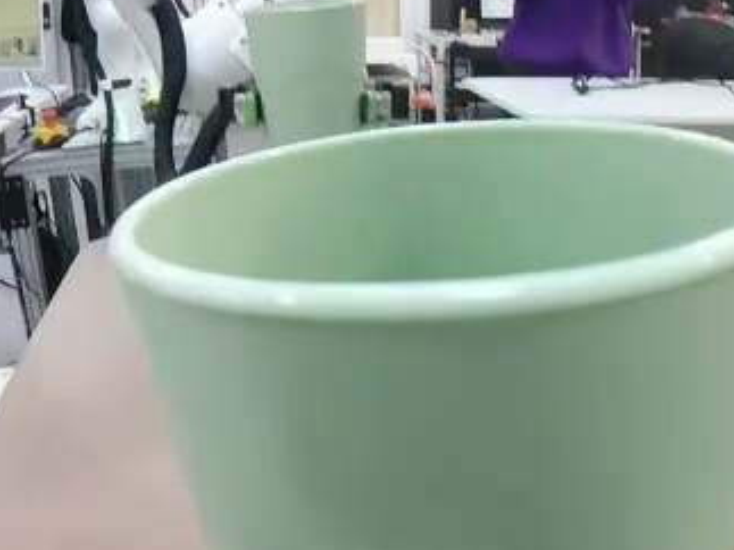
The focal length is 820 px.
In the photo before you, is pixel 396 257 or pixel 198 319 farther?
pixel 396 257

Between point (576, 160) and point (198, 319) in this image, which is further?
point (576, 160)

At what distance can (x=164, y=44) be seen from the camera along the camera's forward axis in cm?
76.5

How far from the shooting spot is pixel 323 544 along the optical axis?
70 millimetres

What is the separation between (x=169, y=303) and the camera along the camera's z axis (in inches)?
2.67

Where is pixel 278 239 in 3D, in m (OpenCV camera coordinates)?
(-0.013, -0.005, 0.116)

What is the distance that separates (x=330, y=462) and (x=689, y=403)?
31mm

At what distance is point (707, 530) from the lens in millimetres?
74

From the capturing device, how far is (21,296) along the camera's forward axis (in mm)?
2443

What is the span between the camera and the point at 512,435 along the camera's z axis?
61 mm

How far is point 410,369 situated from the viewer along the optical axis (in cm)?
6.0

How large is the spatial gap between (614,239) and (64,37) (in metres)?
3.463

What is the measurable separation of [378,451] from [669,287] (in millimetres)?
26

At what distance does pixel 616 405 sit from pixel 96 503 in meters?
0.488

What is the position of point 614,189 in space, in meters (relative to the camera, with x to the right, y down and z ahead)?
(0.035, -0.012, 0.111)

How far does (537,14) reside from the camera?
230.5 cm

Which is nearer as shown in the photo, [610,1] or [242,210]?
[242,210]

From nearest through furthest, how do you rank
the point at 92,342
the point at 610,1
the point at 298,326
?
the point at 298,326
the point at 92,342
the point at 610,1

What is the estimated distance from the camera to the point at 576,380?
6.0 cm

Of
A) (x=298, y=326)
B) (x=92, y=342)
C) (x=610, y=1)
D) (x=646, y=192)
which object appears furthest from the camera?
(x=610, y=1)

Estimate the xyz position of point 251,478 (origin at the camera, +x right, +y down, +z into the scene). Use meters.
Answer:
(-0.010, 0.018, 0.071)

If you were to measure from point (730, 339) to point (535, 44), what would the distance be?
242.9 cm
